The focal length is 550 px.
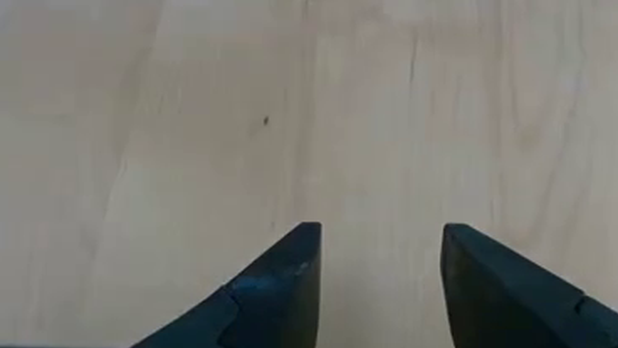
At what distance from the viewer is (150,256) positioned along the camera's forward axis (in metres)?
0.123

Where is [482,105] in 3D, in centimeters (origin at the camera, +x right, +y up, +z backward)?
(4.4, 1.7, -13.5)

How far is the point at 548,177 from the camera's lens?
12.7cm

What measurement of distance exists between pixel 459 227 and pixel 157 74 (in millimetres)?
86

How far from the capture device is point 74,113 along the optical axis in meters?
0.138

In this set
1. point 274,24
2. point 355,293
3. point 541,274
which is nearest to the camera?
point 541,274

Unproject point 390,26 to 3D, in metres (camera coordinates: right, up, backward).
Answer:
(0.022, 0.040, -0.145)

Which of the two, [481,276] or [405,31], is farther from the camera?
[405,31]

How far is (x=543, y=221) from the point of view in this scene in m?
0.123

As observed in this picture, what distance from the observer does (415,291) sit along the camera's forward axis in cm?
11.8

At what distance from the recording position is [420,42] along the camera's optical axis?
0.467 feet

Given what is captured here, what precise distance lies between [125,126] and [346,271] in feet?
0.214

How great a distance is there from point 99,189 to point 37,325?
3.2 cm

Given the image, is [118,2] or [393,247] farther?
[118,2]

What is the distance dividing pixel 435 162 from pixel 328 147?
26mm

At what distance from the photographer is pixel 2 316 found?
11.9cm

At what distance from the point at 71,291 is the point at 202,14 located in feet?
0.256

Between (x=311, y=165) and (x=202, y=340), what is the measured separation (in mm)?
73

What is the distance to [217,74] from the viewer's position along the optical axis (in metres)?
0.141

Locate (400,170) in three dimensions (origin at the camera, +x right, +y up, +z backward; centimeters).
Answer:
(2.2, 0.1, -12.9)

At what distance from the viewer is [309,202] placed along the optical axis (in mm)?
127

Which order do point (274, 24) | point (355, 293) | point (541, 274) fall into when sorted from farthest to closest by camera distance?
1. point (274, 24)
2. point (355, 293)
3. point (541, 274)
